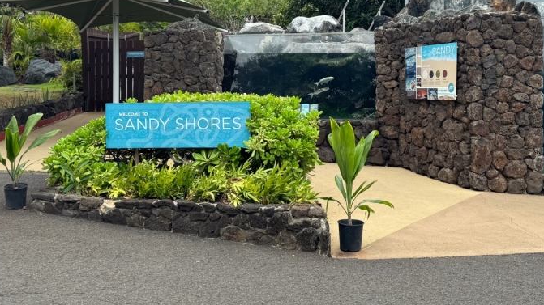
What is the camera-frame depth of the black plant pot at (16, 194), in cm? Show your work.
Edge pixels: (19, 182), (19, 209)
Physical size across the line of sight ≈ 28.9 cm
Size in the image = 209 - 182 = 27 px
Focal length ≈ 610 px
Distance = focal length × physical size / size in the image = 610 × 28.9 / 27 = 652.9 cm
